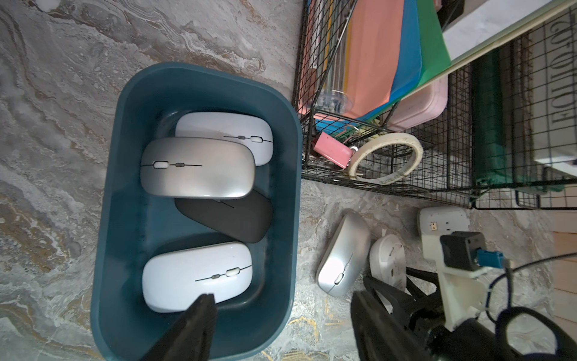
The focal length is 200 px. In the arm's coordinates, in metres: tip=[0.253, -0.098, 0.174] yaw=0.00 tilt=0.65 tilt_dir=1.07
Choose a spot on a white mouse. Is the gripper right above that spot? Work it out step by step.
White mouse: pixel (181, 275)
Where the gripper would land: (240, 244)
Error right in the picture ≈ -0.059 m
Error up in the picture ≈ -0.024 m
Picture right, in the arm's axes = (cos(yaw), sin(yaw)) = (cos(0.00), sin(0.00)) = (1.000, 0.000)
Picture up, in the arm's axes = (-sin(yaw), cos(yaw)) = (0.000, 1.000)
Move = error right * picture right + error up * picture up = -0.059 * (1.000, 0.000) + (-0.024) * (0.000, 1.000) = (-0.059, -0.024) m
Goal = tip + move = (0.253, -0.098) + (-0.059, -0.024) = (0.194, -0.122) m
Distance to move = sqrt((-0.059)^2 + (-0.024)^2) = 0.064 m
Lined up (within 0.02 m)? 0.064 >= 0.02, so no
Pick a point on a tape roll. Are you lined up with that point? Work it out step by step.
Tape roll: pixel (393, 138)
Where the gripper would land: (240, 244)
Error right in the picture ≈ 0.163 m
Error up in the picture ≈ 0.112 m
Picture right, in the arm's axes = (cos(yaw), sin(yaw)) = (cos(0.00), sin(0.00)) = (1.000, 0.000)
Picture up, in the arm's axes = (-sin(yaw), cos(yaw)) = (0.000, 1.000)
Move = error right * picture right + error up * picture up = 0.163 * (1.000, 0.000) + 0.112 * (0.000, 1.000) = (0.163, 0.112) m
Goal = tip + move = (0.253, -0.098) + (0.163, 0.112) = (0.416, 0.014) m
Distance to move = sqrt(0.163^2 + 0.112^2) = 0.198 m
Lined up (within 0.02 m)? 0.198 >= 0.02, so no
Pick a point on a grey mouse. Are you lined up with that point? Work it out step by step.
Grey mouse: pixel (343, 261)
Where the gripper would land: (240, 244)
Error right in the picture ≈ 0.135 m
Error up in the picture ≈ -0.029 m
Picture right, in the arm's axes = (cos(yaw), sin(yaw)) = (cos(0.00), sin(0.00)) = (1.000, 0.000)
Picture up, in the arm's axes = (-sin(yaw), cos(yaw)) = (0.000, 1.000)
Move = error right * picture right + error up * picture up = 0.135 * (1.000, 0.000) + (-0.029) * (0.000, 1.000) = (0.135, -0.029) m
Goal = tip + move = (0.253, -0.098) + (0.135, -0.029) = (0.388, -0.127) m
Distance to move = sqrt(0.135^2 + (-0.029)^2) = 0.138 m
Lined up (within 0.02 m)? 0.138 >= 0.02, so no
